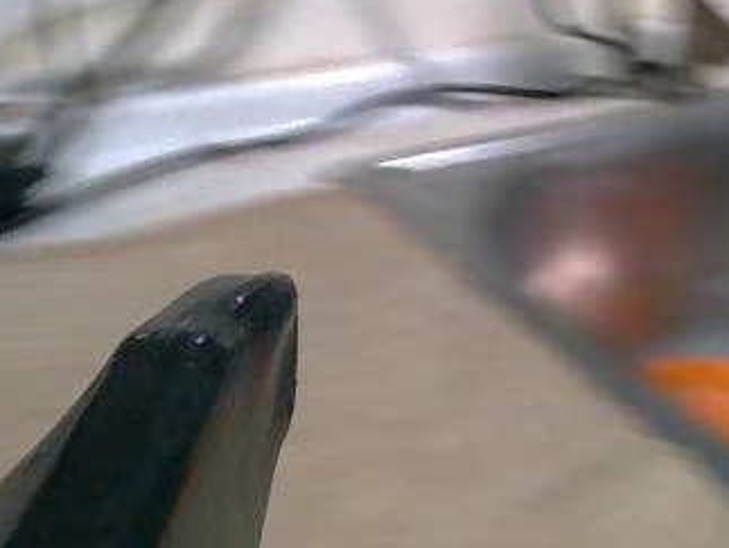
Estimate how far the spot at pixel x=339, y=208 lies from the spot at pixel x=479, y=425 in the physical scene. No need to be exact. About 0.18 meters
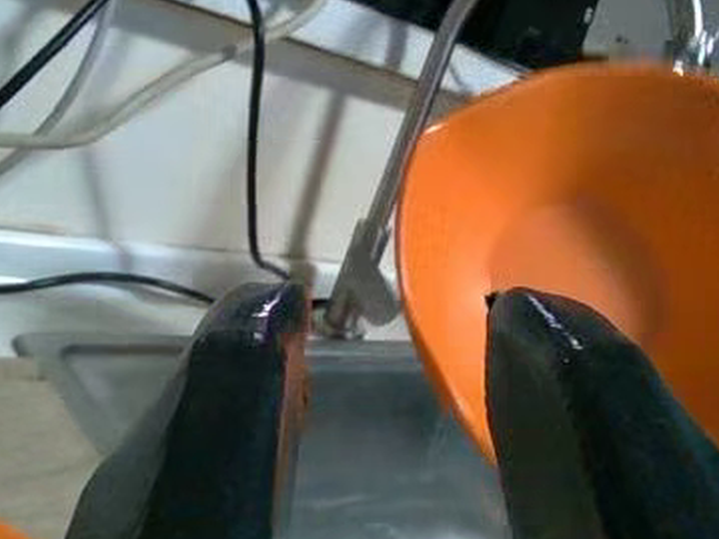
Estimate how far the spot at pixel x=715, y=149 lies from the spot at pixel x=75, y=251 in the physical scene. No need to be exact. About 0.38 meters
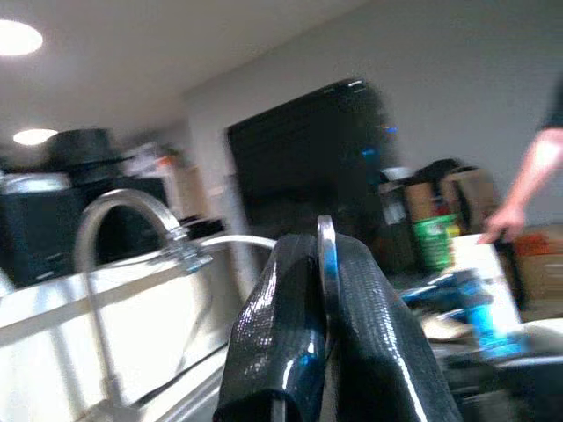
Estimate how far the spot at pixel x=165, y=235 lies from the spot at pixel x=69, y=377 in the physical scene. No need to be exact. About 0.28 meters
